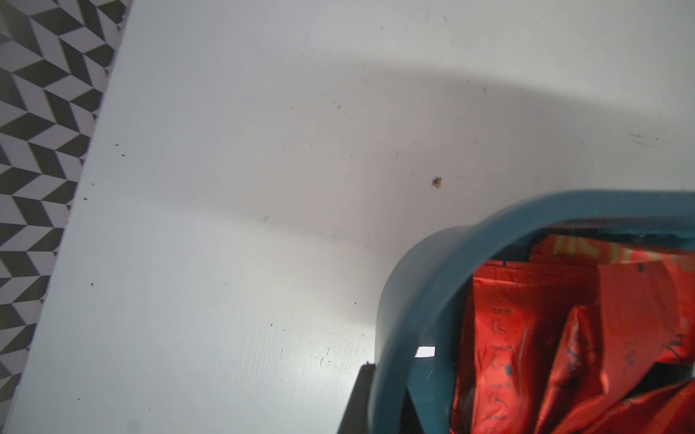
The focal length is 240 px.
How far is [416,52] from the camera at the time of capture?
237 millimetres

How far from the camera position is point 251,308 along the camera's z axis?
0.742ft

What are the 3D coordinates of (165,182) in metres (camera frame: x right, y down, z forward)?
(-0.189, -0.038, 0.235)

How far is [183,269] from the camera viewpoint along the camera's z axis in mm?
229

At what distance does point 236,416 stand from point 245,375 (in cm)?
3.5

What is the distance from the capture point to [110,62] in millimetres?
244

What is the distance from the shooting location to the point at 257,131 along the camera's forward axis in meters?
0.235

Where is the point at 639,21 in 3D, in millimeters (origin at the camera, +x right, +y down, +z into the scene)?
(280, -192, 241)

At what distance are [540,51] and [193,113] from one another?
34.8 cm

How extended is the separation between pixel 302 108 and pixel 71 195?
0.791ft

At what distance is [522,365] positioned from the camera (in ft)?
0.347

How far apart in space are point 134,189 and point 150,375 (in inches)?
6.54

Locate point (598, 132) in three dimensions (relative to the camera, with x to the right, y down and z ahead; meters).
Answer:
(0.234, -0.084, 0.235)

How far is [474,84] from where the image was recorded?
236 mm

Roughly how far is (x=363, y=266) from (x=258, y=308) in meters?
0.105

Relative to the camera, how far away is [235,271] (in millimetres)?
228

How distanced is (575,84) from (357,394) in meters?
0.323

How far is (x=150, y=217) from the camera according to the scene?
233 millimetres
